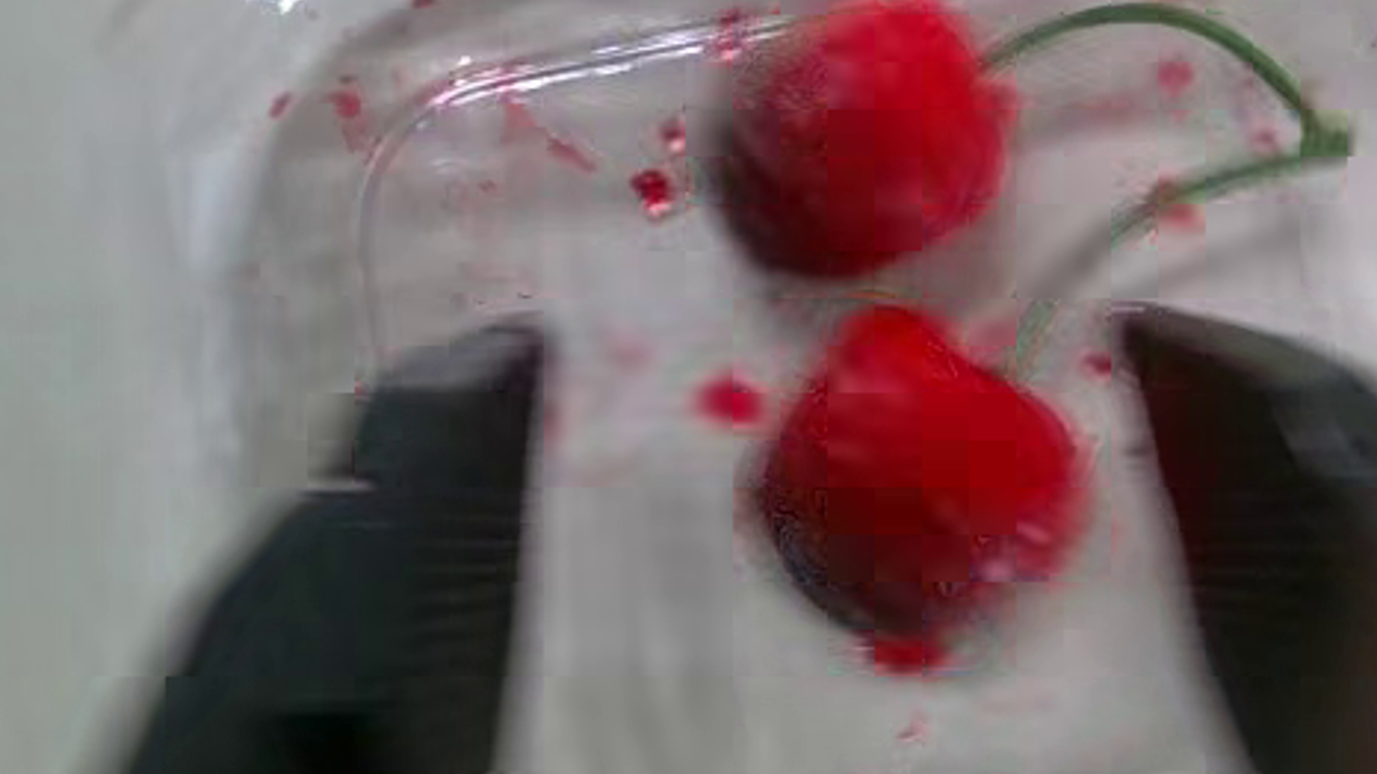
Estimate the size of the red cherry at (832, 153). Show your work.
Actual size ≈ 3.1 cm
Endpoints: (727, 215), (980, 67)
Size in the image = √((980 - 727)² + (215 - 67)²) = 293 px
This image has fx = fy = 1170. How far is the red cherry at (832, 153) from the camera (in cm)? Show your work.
Distance from the camera = focal length · actual size / size in the image = 1170 · 3.1 / 293 = 12.4 cm
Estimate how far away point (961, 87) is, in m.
0.12
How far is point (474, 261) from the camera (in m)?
0.13
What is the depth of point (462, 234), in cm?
12.9
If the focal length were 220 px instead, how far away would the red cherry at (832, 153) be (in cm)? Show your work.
Distance from the camera = focal length · actual size / size in the image = 220 · 3.1 / 293 = 2.3 cm
